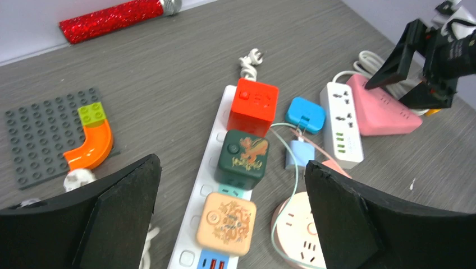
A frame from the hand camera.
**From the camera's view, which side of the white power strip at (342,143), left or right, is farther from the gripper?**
right

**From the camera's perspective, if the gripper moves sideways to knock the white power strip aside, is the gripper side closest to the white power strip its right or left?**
right

